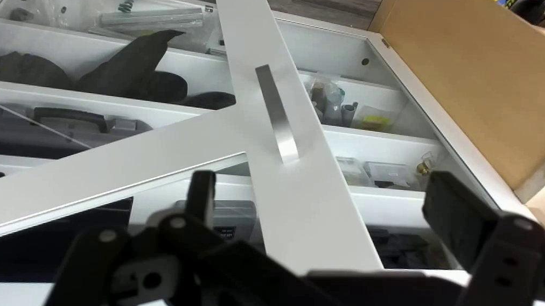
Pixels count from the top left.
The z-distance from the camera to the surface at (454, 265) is 937 mm.
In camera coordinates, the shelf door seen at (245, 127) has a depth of 333 mm.
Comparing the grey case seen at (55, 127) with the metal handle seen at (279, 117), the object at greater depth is the grey case.
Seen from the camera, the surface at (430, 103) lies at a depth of 1189 mm.
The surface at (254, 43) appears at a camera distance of 424 mm.
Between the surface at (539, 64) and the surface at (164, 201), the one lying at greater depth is the surface at (539, 64).
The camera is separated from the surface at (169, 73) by 1070 mm.
